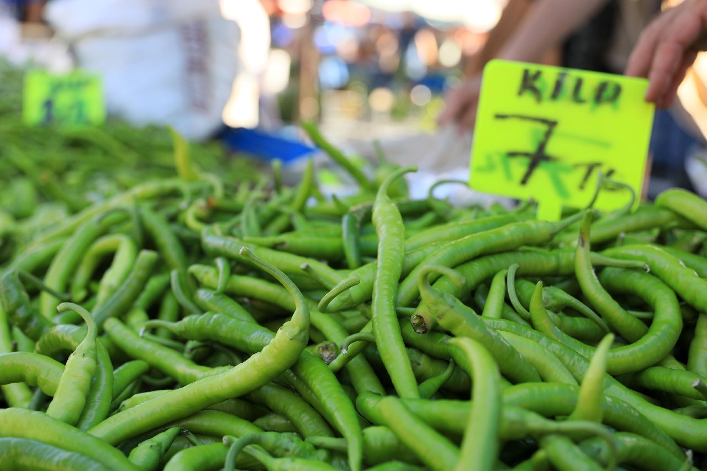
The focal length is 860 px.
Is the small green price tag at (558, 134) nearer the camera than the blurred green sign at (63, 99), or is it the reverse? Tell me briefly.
The small green price tag, it seems.
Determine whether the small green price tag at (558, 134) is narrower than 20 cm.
Yes
